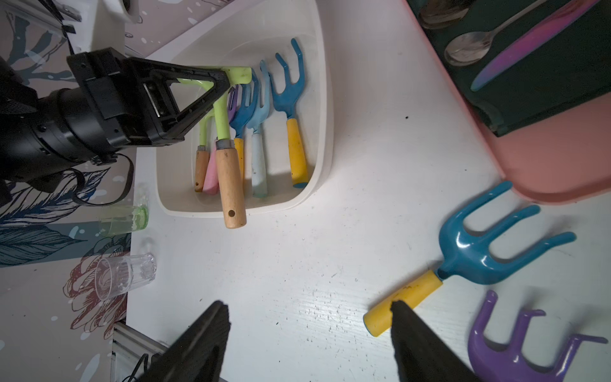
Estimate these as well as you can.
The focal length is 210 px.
**hand lined up w/ the yellow handle at (297, 152) to within 8 mm?**
No

**If we only count the gripper's forward direction, how far is the yellow handle at (297, 152) from the fingertips?**
247 mm

**I'm aiming for the lime-green rake at (228, 178): left or right from here?**
Left

**What is the depth gap between the gripper fingertips and the lime-green rake at (228, 178), along the approach direction only?**
146 mm

